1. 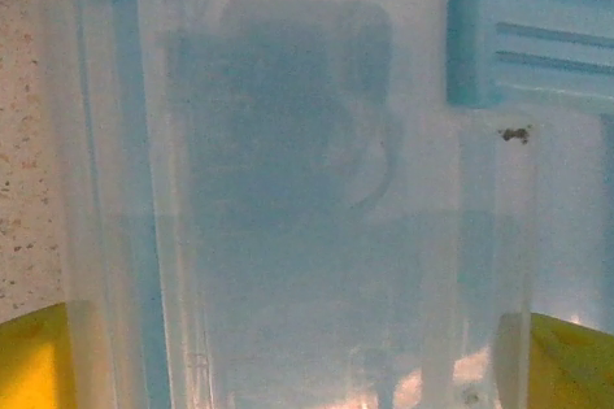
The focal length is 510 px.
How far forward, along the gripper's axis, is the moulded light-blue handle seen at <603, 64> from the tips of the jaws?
13.8 centimetres
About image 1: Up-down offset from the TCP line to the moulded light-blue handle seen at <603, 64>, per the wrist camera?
up 1.1 centimetres
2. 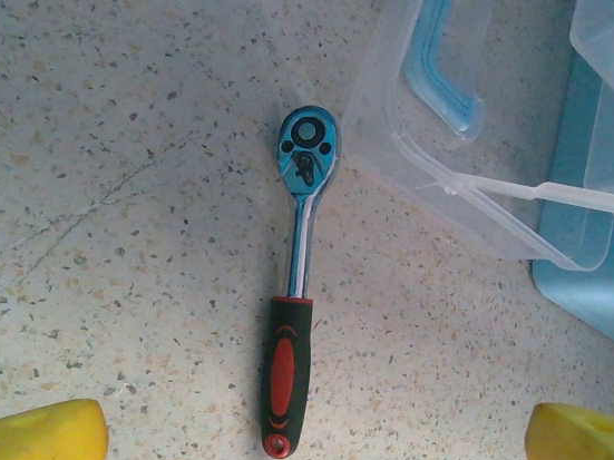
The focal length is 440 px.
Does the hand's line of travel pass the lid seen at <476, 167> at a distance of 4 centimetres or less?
nope
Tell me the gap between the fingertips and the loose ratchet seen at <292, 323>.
8.6 centimetres
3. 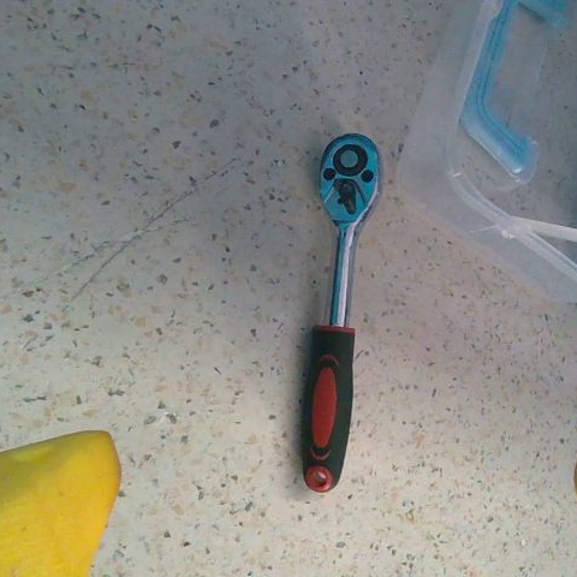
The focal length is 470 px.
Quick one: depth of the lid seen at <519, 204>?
27.8 centimetres
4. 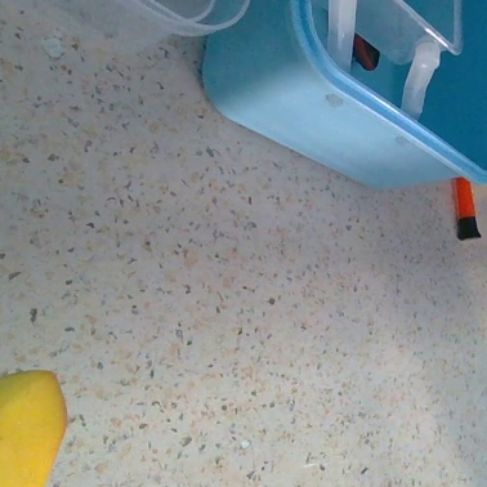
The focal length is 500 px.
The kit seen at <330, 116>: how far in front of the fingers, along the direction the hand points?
13.6 centimetres
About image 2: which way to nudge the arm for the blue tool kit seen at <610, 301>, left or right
right
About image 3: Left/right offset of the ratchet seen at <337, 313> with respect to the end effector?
left 0.4 centimetres
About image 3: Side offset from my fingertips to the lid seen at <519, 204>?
right 10.3 centimetres
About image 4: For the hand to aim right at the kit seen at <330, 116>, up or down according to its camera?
up
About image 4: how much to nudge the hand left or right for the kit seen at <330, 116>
right 0.7 centimetres
